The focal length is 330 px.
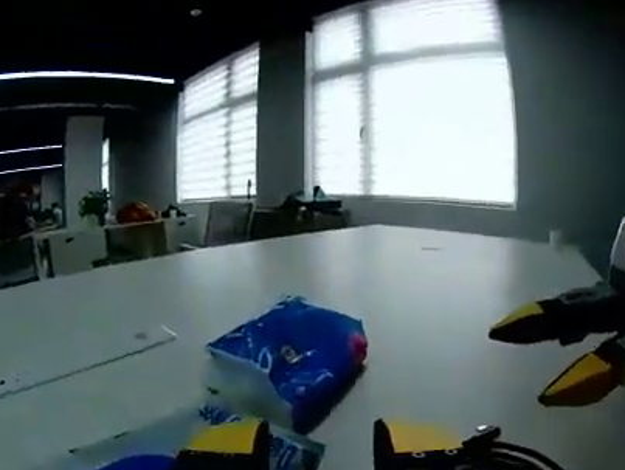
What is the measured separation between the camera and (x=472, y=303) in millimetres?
491

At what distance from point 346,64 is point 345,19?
0.570 metres

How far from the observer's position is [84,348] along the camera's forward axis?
1.051ft

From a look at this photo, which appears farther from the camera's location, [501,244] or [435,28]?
[435,28]

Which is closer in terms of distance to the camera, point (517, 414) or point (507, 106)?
point (517, 414)

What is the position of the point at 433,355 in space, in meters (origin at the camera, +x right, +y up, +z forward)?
(0.134, -0.132, 0.328)

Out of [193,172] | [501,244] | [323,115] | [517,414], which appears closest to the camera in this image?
[517,414]

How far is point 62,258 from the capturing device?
222.7 centimetres

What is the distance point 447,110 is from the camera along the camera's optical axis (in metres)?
2.307

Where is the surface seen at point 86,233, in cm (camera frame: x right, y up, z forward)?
(-203.2, 6.7, 243.7)

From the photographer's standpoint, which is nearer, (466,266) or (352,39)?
(466,266)

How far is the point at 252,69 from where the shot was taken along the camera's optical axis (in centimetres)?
375.5

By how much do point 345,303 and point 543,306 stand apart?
0.334 meters

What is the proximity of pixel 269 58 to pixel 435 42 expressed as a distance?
2.003 meters

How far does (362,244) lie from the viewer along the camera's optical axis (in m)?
1.107

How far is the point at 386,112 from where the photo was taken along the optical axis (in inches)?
105.52

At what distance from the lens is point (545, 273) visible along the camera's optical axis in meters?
0.683

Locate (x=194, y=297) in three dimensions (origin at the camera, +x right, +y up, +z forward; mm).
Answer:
(-207, -104, 540)

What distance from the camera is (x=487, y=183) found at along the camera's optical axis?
2.149 m

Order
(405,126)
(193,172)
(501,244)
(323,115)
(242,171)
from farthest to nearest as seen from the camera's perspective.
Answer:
(193,172)
(242,171)
(323,115)
(405,126)
(501,244)

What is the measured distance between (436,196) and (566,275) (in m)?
1.863

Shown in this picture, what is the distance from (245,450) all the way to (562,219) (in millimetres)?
2322

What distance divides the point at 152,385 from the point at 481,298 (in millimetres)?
520
